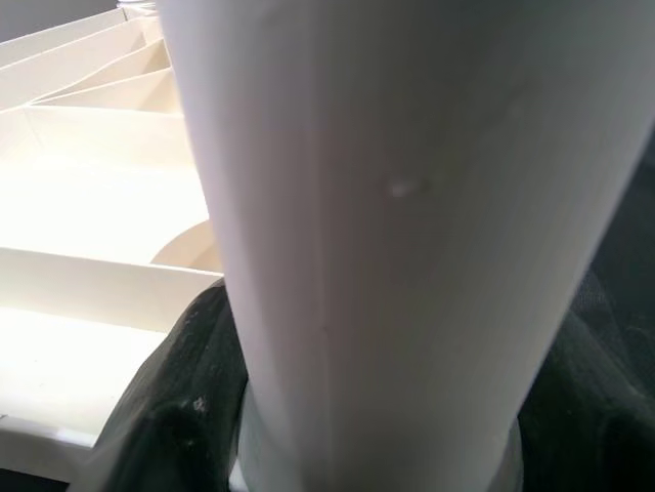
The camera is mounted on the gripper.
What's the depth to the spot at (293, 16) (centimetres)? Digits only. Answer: 4.3
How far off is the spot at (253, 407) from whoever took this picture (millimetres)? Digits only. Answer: 65
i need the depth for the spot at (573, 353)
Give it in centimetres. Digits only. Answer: 6.1
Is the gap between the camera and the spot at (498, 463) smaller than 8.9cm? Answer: Yes.
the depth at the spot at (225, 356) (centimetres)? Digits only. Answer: 6.4
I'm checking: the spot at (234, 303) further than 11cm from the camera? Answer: No.
